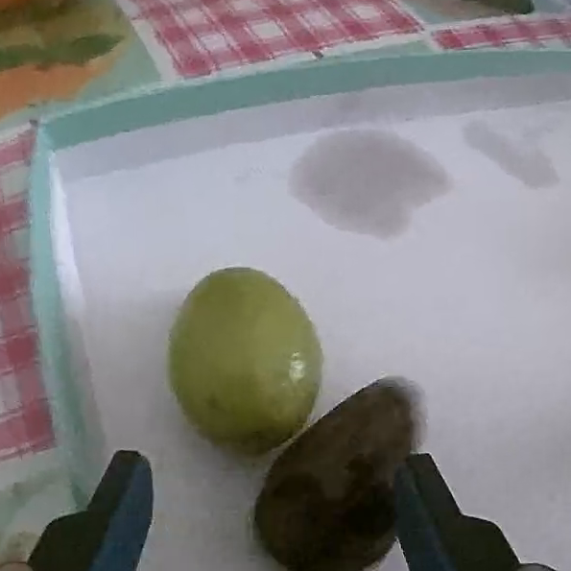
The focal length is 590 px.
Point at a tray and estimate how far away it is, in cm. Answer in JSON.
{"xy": [525, 295], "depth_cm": 19.5}
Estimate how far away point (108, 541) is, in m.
0.090
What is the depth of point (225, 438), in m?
0.141
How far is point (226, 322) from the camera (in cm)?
14.3
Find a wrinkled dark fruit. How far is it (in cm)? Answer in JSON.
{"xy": [328, 494], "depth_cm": 12.6}
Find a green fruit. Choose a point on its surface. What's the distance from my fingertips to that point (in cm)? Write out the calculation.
Where the fingertips would meet: pixel (265, 462), depth ≈ 13.1 cm
Green fruit: pixel (243, 343), depth ≈ 14.0 cm
Forward = object depth − fingertip depth = 14.0 − 13.1 = 0.9 cm
Right of the fingertips ≈ -0.5 cm
Down from the fingertips ≈ -2.7 cm
Straight-line distance = √(forward² + right² + down²) = √(0.9² + (-0.5)² + (-2.7)²) = 2.9 cm
